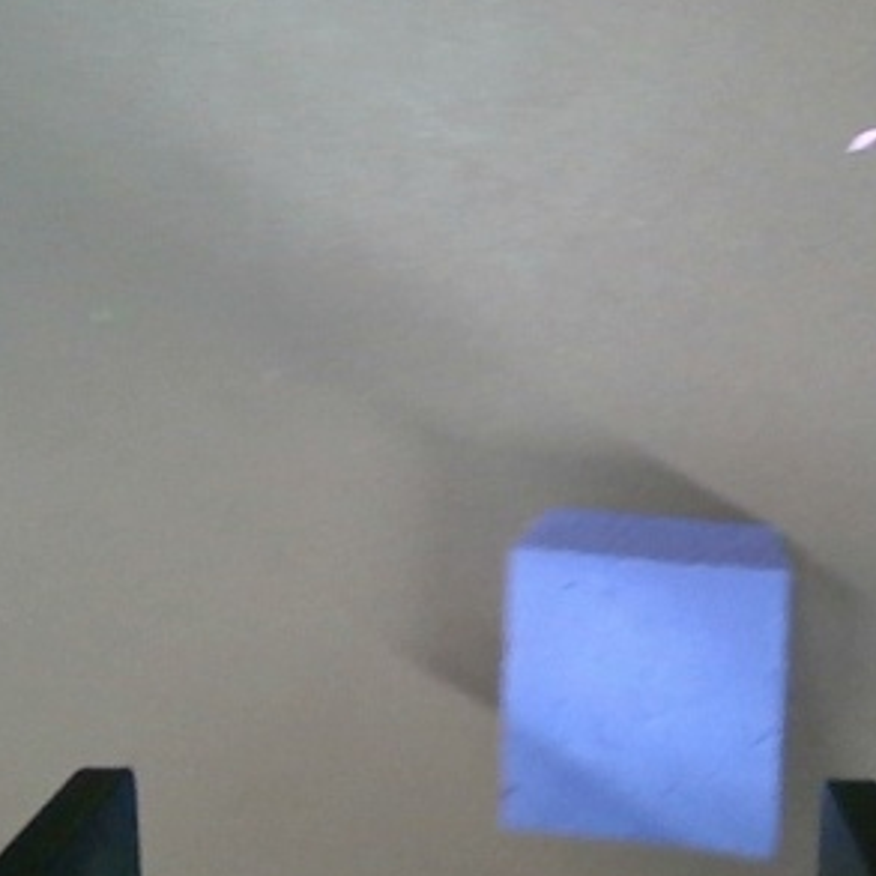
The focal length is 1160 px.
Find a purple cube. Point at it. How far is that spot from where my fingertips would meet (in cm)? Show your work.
Where the fingertips would meet: pixel (480, 839), depth ≈ 16.4 cm
Purple cube: pixel (650, 683), depth ≈ 24.7 cm
Ahead = object depth - fingertip depth = 24.7 - 16.4 = 8.3 cm
Right of the fingertips ≈ 3.1 cm
Down from the fingertips ≈ -0.2 cm
Total distance = sqrt(ahead^2 + right^2 + down^2) = sqrt(8.3^2 + 3.1^2 + (-0.2)^2) = 8.9 cm
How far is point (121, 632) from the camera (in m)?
0.324
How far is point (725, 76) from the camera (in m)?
0.293
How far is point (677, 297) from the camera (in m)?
0.298
